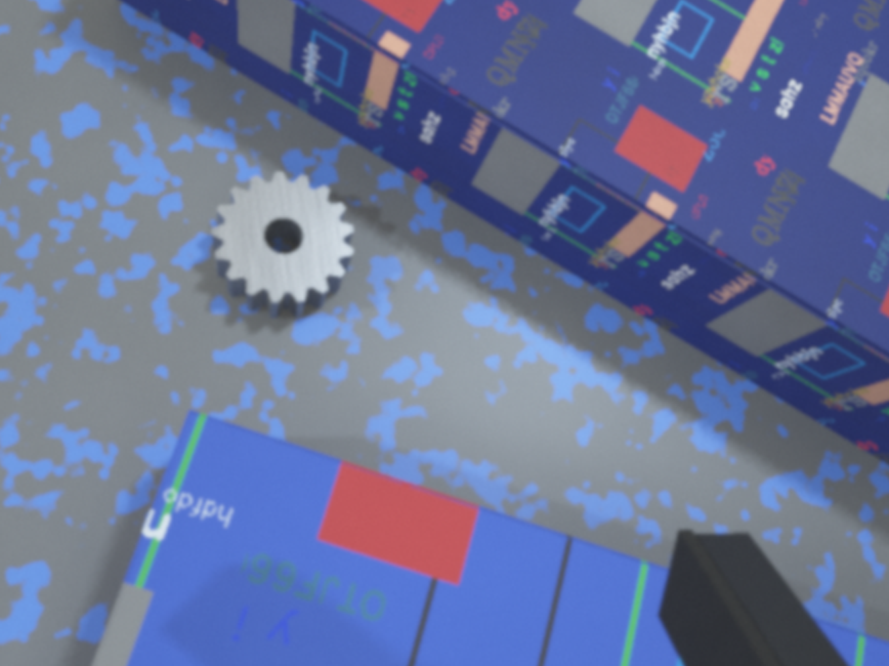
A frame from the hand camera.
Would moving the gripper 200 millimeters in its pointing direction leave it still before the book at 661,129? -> No
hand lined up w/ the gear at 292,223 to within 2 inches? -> Yes
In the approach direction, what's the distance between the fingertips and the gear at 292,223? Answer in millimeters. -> Close to 98 millimeters.
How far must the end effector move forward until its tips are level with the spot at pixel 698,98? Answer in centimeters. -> The spot at pixel 698,98 is 10 centimeters ahead.
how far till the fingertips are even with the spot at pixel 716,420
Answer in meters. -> Approximately 0.09 meters.
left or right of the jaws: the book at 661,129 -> The book at 661,129? right.
